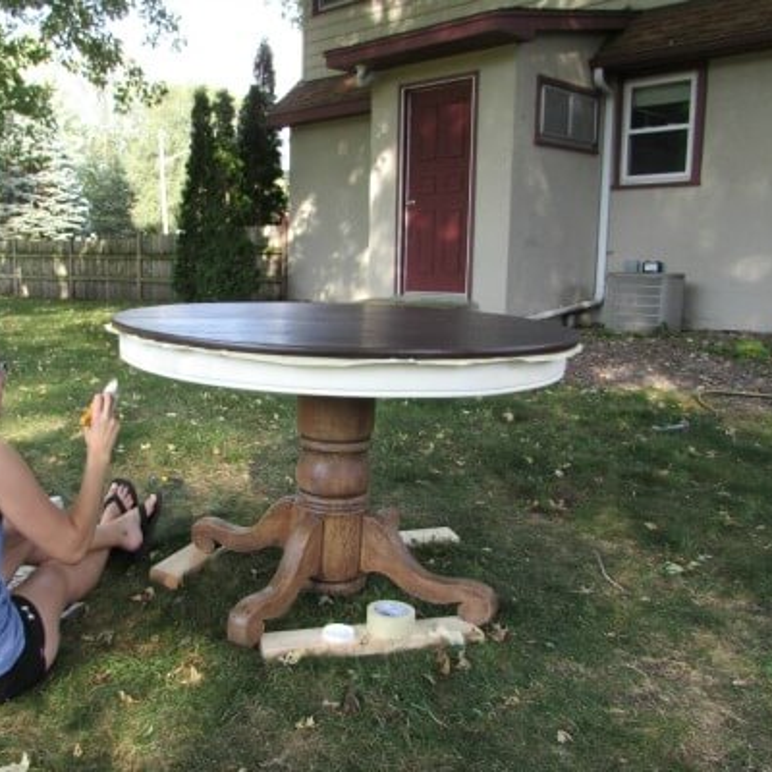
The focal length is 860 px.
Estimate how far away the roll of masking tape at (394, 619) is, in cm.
253.1
